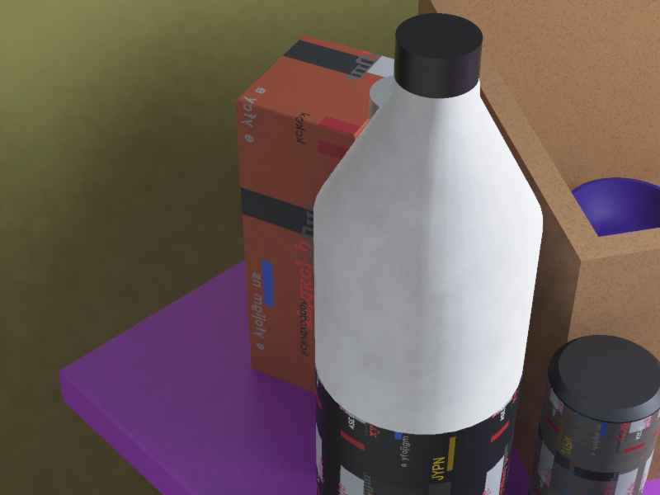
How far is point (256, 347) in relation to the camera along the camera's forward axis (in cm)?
71.9

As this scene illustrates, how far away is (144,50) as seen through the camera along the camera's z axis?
902mm

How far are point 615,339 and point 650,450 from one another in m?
0.052

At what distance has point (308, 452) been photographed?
2.251 ft

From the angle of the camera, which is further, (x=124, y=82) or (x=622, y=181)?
(x=124, y=82)

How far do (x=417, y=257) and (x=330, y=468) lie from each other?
0.454 feet

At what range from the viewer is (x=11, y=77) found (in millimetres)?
828

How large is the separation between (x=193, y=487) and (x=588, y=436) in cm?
23.0

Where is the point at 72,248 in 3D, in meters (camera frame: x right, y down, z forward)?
(-0.197, 0.001, 0.947)

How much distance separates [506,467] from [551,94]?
329 millimetres

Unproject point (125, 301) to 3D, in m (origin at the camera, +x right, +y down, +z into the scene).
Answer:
(-0.168, 0.044, 1.020)

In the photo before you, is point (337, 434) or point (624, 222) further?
point (624, 222)

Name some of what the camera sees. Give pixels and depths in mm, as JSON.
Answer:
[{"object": "bottle", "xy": [423, 283], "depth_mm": 442}]

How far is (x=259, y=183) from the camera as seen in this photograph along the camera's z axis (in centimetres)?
63.7

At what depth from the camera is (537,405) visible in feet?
2.100

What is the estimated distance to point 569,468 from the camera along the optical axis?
55.9 centimetres

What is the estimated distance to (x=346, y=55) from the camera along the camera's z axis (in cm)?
64.1

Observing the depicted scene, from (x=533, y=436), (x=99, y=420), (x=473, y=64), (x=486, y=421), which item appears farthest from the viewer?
(x=99, y=420)
